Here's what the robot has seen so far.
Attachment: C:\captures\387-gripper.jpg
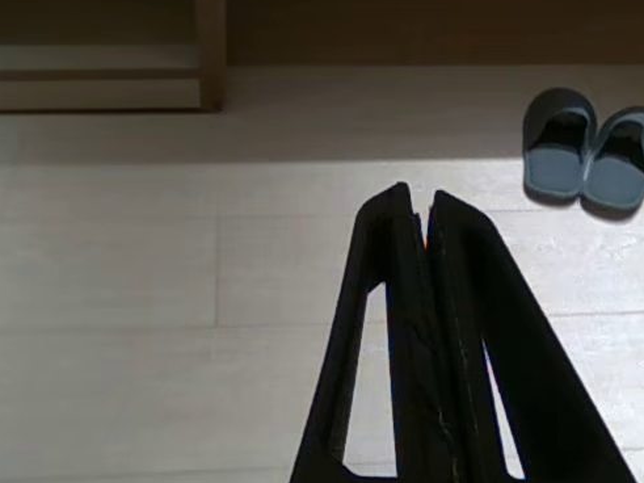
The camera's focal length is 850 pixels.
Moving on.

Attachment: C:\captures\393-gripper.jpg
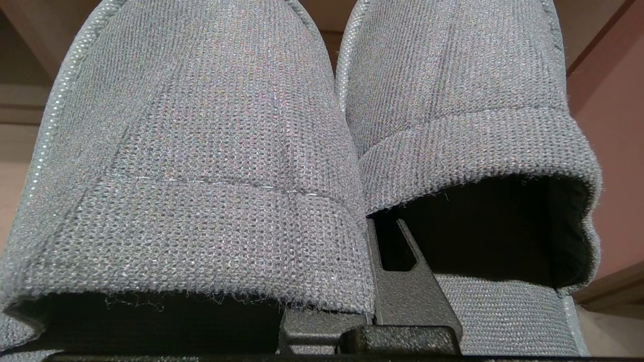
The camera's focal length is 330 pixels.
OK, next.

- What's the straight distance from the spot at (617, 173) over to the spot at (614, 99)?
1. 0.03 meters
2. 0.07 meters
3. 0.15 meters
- 3. 0.15 meters
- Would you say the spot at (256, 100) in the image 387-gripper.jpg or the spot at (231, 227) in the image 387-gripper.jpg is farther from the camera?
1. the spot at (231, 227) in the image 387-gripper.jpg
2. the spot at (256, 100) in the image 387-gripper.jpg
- 2. the spot at (256, 100) in the image 387-gripper.jpg
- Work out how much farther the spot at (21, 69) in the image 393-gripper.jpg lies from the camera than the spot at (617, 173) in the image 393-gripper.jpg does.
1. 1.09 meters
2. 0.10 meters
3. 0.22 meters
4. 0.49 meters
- 3. 0.22 meters
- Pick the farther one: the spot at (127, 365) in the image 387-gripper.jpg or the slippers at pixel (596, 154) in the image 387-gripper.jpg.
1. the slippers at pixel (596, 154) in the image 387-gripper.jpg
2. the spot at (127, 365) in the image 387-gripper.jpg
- 1. the slippers at pixel (596, 154) in the image 387-gripper.jpg
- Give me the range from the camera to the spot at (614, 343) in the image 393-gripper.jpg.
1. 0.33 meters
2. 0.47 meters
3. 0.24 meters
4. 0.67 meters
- 4. 0.67 meters
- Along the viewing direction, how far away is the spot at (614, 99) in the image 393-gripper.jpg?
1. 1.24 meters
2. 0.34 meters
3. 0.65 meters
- 3. 0.65 meters
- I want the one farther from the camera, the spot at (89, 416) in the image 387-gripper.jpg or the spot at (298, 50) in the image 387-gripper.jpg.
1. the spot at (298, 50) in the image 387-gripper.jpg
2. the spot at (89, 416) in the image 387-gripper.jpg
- 1. the spot at (298, 50) in the image 387-gripper.jpg
